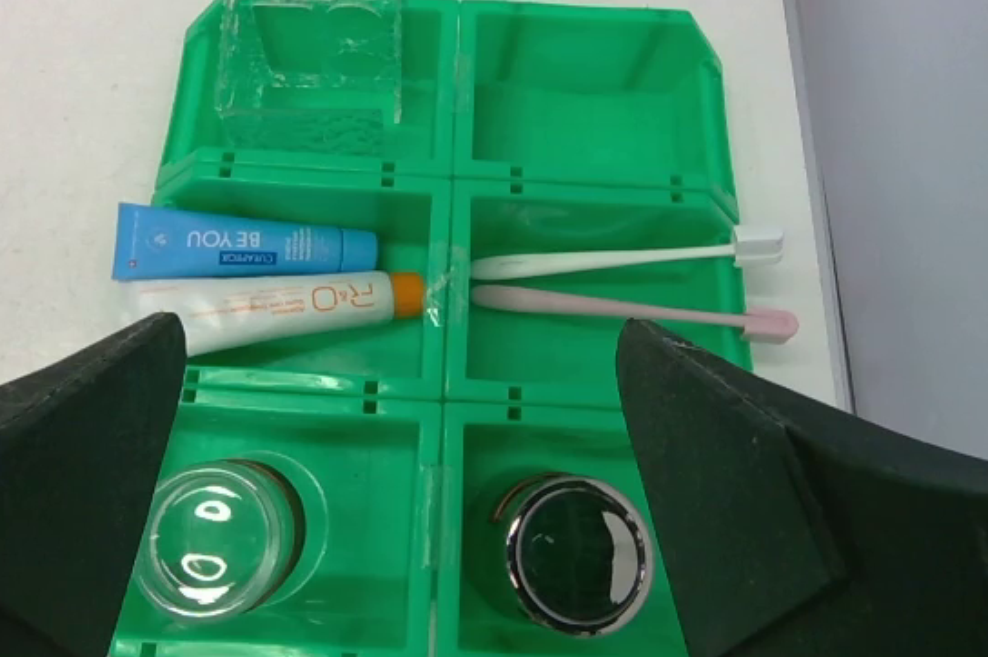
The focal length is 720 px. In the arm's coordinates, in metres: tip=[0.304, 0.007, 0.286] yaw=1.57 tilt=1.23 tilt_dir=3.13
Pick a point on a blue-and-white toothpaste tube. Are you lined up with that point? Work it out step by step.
Blue-and-white toothpaste tube: at (164, 242)
Where the gripper would land if lowered straight down: (398, 450)
Offset right in the picture: about -0.132 m
Offset up in the picture: about 0.108 m
Picture right, in the arm's axes = (cos(yaw), sin(yaw)) = (cos(1.57), sin(1.57)) = (0.001, 1.000)
Picture up, in the arm's axes = (-sin(yaw), cos(yaw)) = (-1.000, 0.001)
Move = offset right * picture right + offset up * picture up = -0.132 * (0.001, 1.000) + 0.108 * (-1.000, 0.001) = (-0.108, -0.132) m
New position = tip + move = (0.304, 0.007) + (-0.108, -0.132) = (0.196, -0.125) m
Length of the move = sqrt((-0.108)^2 + (-0.132)^2) = 0.171 m
Lined up (within 0.02 m)? 0.171 >= 0.02, so no
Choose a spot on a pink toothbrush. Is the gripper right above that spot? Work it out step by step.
Pink toothbrush: at (769, 327)
Where the gripper would land if lowered straight down: (398, 450)
Offset right in the picture: about 0.202 m
Offset up in the picture: about 0.059 m
Picture right, in the arm's axes = (cos(yaw), sin(yaw)) = (cos(1.57), sin(1.57)) = (0.001, 1.000)
Picture up, in the arm's axes = (-sin(yaw), cos(yaw)) = (-1.000, 0.001)
Move = offset right * picture right + offset up * picture up = 0.202 * (0.001, 1.000) + 0.059 * (-1.000, 0.001) = (-0.059, 0.202) m
New position = tip + move = (0.304, 0.007) + (-0.059, 0.202) = (0.245, 0.209) m
Length of the move = sqrt((-0.059)^2 + 0.202^2) = 0.210 m
Lined up (within 0.02 m)? 0.210 >= 0.02, so no
